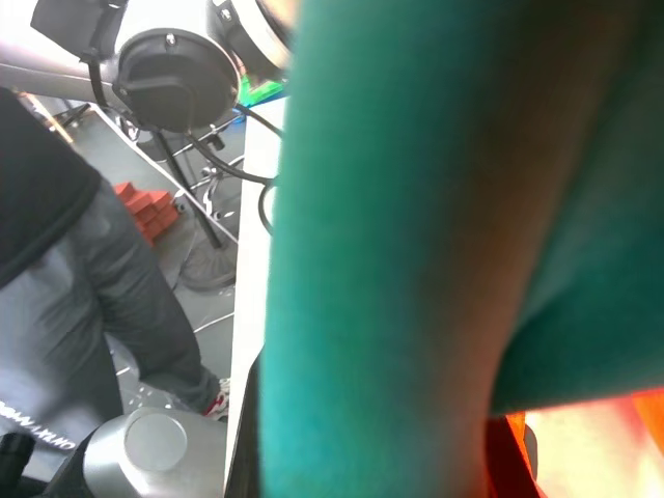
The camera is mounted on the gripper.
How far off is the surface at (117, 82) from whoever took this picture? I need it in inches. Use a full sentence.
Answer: In camera coordinates, the surface at (117, 82) has a depth of 9.1 inches.
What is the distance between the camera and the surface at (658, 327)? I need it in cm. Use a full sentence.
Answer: The camera is separated from the surface at (658, 327) by 7.0 centimetres.
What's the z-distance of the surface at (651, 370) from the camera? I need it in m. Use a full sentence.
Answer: The range from the camera to the surface at (651, 370) is 0.074 metres.
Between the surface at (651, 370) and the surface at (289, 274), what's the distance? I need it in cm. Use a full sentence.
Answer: The segment joining the surface at (651, 370) and the surface at (289, 274) has a length of 6.9 centimetres.
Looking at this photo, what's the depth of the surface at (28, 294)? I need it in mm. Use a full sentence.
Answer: The surface at (28, 294) has a depth from the camera of 540 millimetres.
